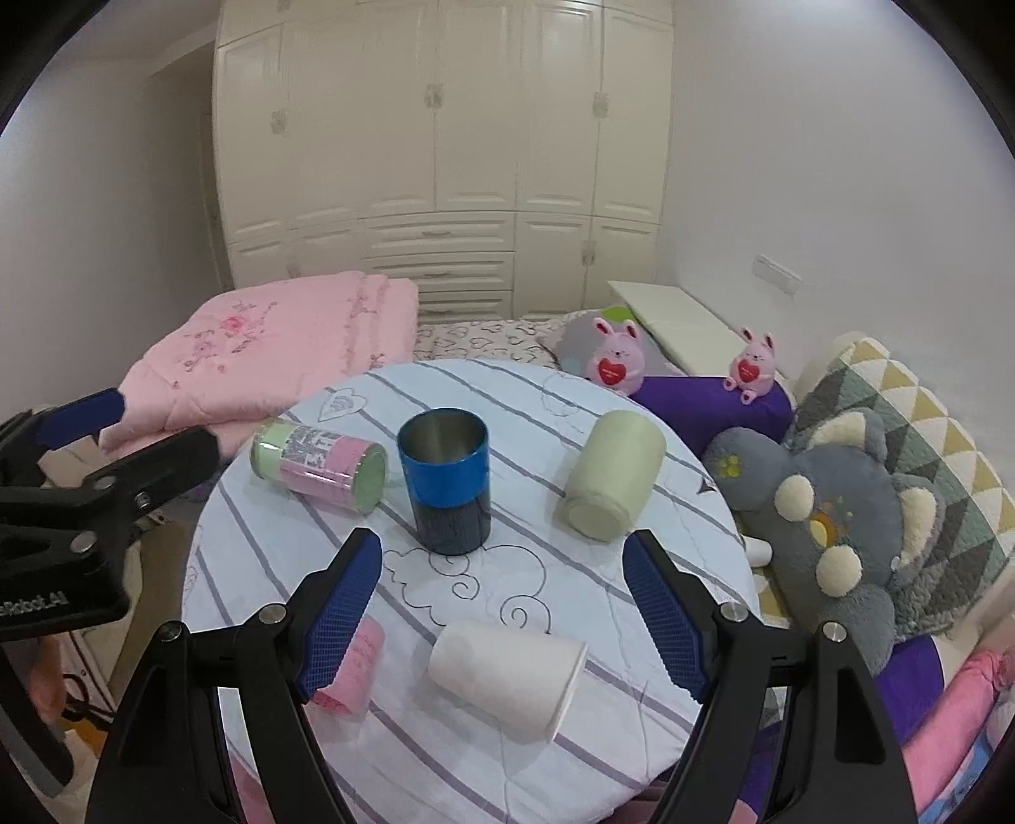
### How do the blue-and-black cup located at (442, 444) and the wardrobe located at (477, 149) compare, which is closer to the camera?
blue-and-black cup

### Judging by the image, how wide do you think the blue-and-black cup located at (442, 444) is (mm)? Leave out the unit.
58

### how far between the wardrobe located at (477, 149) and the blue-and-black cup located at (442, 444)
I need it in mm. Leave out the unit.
1803

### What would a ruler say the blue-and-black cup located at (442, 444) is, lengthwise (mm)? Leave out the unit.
118

